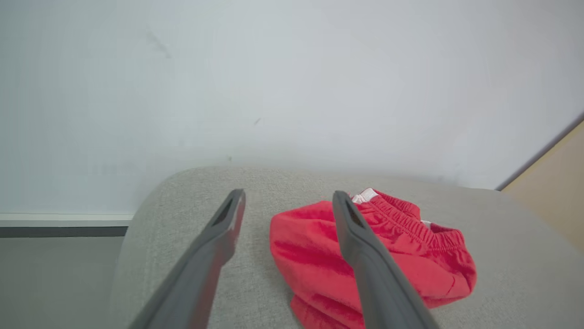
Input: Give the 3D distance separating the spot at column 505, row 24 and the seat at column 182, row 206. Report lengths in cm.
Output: I'd say 63.0 cm.
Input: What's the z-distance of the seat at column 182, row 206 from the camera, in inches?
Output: Maybe 10.2 in.
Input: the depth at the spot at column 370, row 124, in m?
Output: 0.475 m, roughly.
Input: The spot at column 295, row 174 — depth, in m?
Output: The camera is 0.331 m from the spot at column 295, row 174.
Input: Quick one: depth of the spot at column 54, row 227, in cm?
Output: I'd say 45.1 cm.
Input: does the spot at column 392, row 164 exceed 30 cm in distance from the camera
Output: yes
